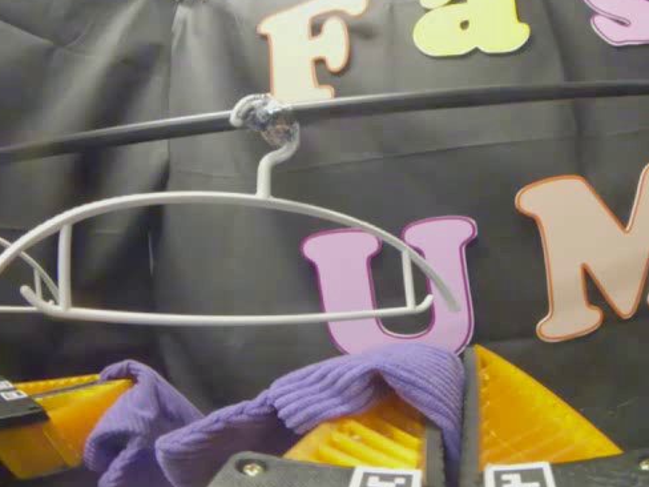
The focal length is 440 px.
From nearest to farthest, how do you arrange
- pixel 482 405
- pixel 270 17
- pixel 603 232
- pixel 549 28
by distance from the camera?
pixel 482 405 → pixel 603 232 → pixel 549 28 → pixel 270 17

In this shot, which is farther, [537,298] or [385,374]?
[537,298]

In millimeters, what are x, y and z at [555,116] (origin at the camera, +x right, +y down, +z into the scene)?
(389, -243, 614)

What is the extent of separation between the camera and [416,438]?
0.096 meters

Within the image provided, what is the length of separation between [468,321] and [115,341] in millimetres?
635

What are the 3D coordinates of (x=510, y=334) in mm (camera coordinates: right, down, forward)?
(287, 177, 629)

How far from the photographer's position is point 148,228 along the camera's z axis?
2.608ft

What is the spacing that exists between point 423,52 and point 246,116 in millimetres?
564

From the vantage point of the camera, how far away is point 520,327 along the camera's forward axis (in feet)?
2.042

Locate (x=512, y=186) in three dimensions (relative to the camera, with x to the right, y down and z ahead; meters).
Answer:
(0.303, -0.100, 0.632)

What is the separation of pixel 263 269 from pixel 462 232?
13.95 inches

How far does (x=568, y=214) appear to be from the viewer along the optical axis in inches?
23.15

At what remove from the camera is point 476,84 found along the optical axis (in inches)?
26.70

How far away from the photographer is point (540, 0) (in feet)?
2.157

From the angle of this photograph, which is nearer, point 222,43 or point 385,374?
point 385,374

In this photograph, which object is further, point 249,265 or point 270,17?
point 270,17

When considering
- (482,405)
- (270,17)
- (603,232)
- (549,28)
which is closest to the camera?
(482,405)

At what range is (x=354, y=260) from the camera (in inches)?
28.67

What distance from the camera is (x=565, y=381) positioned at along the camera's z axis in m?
0.589

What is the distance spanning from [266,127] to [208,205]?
20.17 inches

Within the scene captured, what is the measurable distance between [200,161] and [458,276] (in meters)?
0.553

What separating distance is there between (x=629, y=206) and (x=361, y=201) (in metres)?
0.459

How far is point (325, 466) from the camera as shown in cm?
7.9
